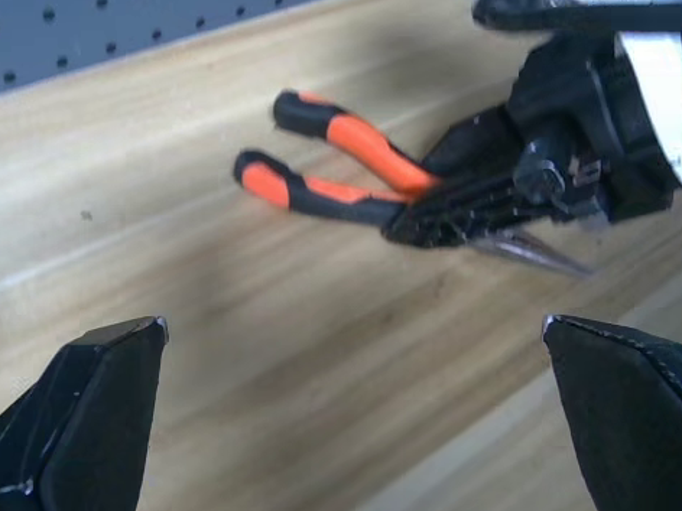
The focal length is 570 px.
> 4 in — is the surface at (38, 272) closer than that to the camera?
No.
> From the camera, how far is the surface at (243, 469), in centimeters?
19.6 cm, roughly.
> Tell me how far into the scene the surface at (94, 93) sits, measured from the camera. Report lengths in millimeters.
Looks like 268 mm.
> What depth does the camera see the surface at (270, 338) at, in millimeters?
Depth: 221 mm.
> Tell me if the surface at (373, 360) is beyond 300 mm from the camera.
No.
